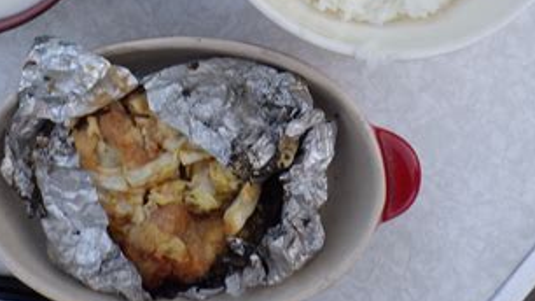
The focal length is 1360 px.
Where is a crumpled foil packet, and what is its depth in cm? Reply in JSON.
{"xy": [207, 118], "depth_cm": 54.7}
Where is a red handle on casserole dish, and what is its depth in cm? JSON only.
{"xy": [397, 174], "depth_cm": 55.7}
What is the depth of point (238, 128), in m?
0.547
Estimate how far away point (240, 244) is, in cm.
54.6
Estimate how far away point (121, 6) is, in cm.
61.0
